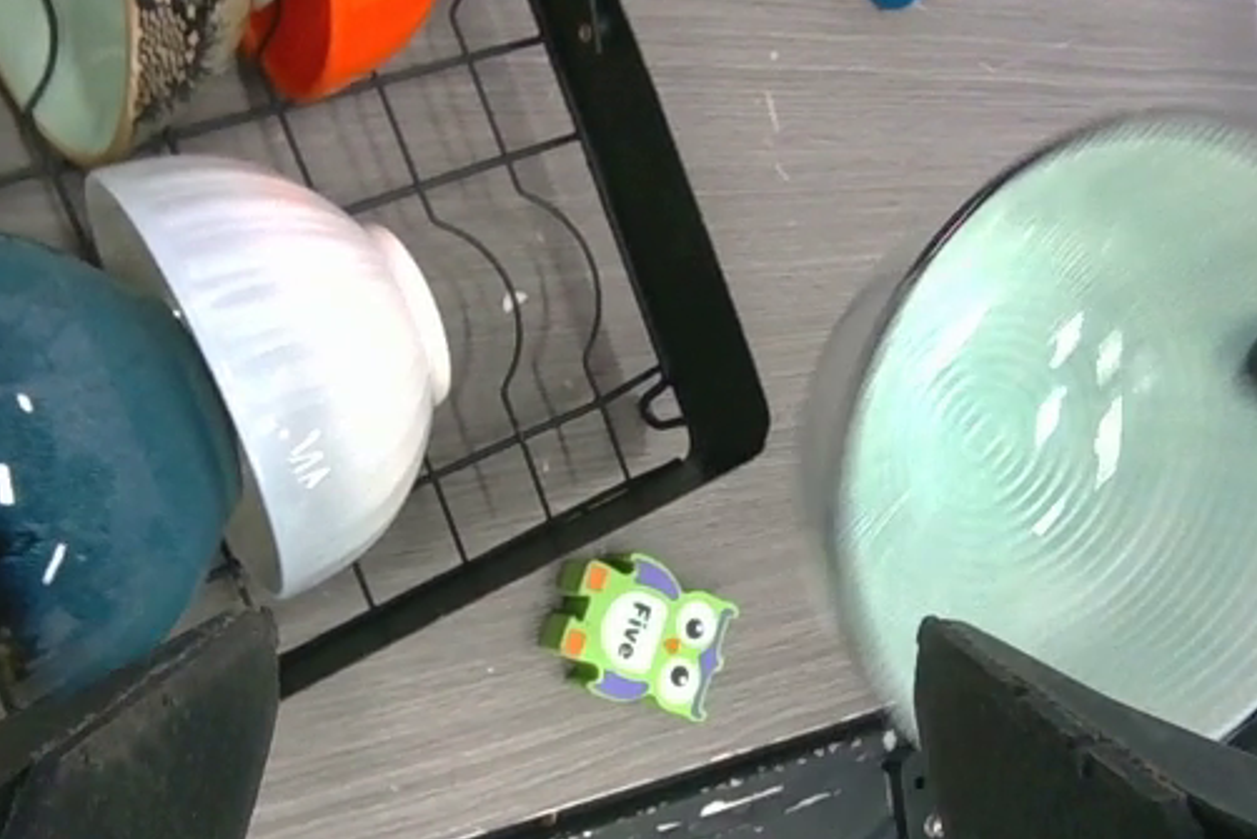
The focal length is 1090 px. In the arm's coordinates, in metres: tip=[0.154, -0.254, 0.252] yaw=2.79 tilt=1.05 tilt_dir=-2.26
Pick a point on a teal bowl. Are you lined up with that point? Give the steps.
Teal bowl: pixel (23, 369)
Spot straight below the gripper: (233, 624)
Offset right in the image ≈ -0.068 m
Offset up in the image ≈ 0.052 m
Image right, in the arm's axes = (cos(yaw), sin(yaw)) = (cos(2.79), sin(2.79)) = (-0.939, 0.344)
Image up, in the arm's axes = (-sin(yaw), cos(yaw)) = (-0.344, -0.939)
Move = offset right × image right + offset up × image up = -0.068 × (-0.939, 0.344) + 0.052 × (-0.344, -0.939) = (0.046, -0.072) m
Goal = tip + move = (0.154, -0.254) + (0.046, -0.072) = (0.200, -0.326) m
Length of the move = √(0.046² + (-0.072)²) = 0.085 m
Lined up (within 0.02 m)? 0.085 ≥ 0.02, so no
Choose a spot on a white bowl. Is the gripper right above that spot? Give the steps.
White bowl: pixel (289, 281)
Spot straight below the gripper: (233, 624)
Offset right in the image ≈ -0.015 m (measured in the arm's xy plane; from this camera angle, the point appears right of the landing spot)
Offset up in the image ≈ 0.079 m
Image right, in the arm's axes = (cos(yaw), sin(yaw)) = (cos(2.79), sin(2.79)) = (-0.939, 0.344)
Image up, in the arm's axes = (-sin(yaw), cos(yaw)) = (-0.344, -0.939)
Move = offset right × image right + offset up × image up = -0.015 × (-0.939, 0.344) + 0.079 × (-0.344, -0.939) = (-0.013, -0.079) m
Goal = tip + move = (0.154, -0.254) + (-0.013, -0.079) = (0.141, -0.333) m
Length of the move = √((-0.013)² + (-0.079)²) = 0.080 m
Lined up (within 0.02 m)? 0.080 ≥ 0.02, so no
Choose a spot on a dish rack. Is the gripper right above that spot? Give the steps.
Dish rack: pixel (497, 146)
Spot straight below the gripper: (233, 624)
Offset right in the image ≈ 0.086 m
Offset up in the image ≈ 0.177 m
Image right, in the arm's axes = (cos(yaw), sin(yaw)) = (cos(2.79), sin(2.79)) = (-0.939, 0.344)
Image up, in the arm's axes = (-sin(yaw), cos(yaw)) = (-0.344, -0.939)
Move = offset right × image right + offset up × image up = 0.086 × (-0.939, 0.344) + 0.177 × (-0.344, -0.939) = (-0.142, -0.137) m
Goal = tip + move = (0.154, -0.254) + (-0.142, -0.137) = (0.012, -0.391) m
Length of the move = √((-0.142)² + (-0.137)²) = 0.197 m
Lined up (within 0.02 m)? 0.197 ≥ 0.02, so no
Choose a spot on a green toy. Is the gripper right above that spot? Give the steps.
Green toy: pixel (637, 632)
Spot straight below the gripper: (233, 624)
Offset right in the image ≈ 0.140 m
Offset up in the image ≈ -0.003 m
Image right, in the arm's axes = (cos(yaw), sin(yaw)) = (cos(2.79), sin(2.79)) = (-0.939, 0.344)
Image up, in the arm's axes = (-sin(yaw), cos(yaw)) = (-0.344, -0.939)
Move = offset right × image right + offset up × image up = 0.140 × (-0.939, 0.344) + (-0.003) × (-0.344, -0.939) = (-0.130, 0.051) m
Goal = tip + move = (0.154, -0.254) + (-0.130, 0.051) = (0.024, -0.203) m
Length of the move = √((-0.130)² + 0.051²) = 0.140 m
Lined up (within 0.02 m)? 0.140 ≥ 0.02, so no
